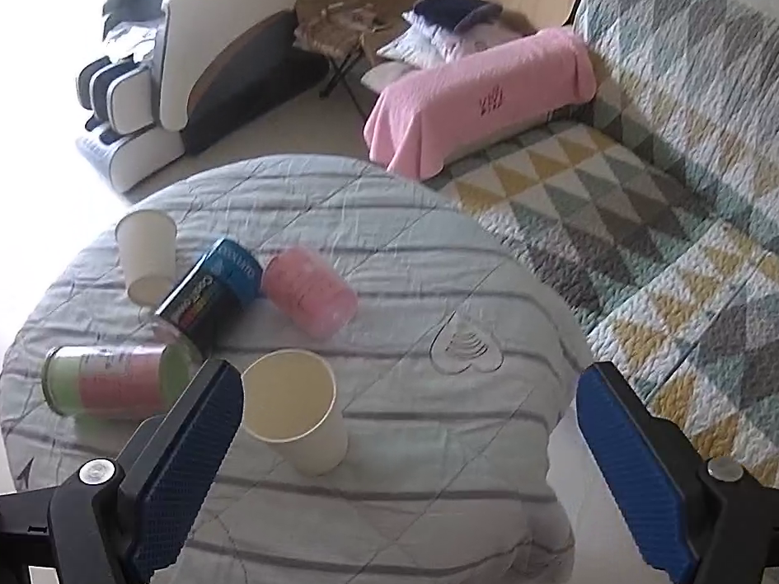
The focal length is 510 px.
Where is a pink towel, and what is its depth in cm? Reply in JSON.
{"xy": [427, 115], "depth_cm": 105.2}
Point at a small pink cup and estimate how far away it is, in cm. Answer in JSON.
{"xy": [299, 283], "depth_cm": 43.7}
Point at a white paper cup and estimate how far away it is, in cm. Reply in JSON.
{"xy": [148, 234], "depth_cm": 48.8}
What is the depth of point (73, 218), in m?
1.729
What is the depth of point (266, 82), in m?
2.075
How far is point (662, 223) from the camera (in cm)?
104.4
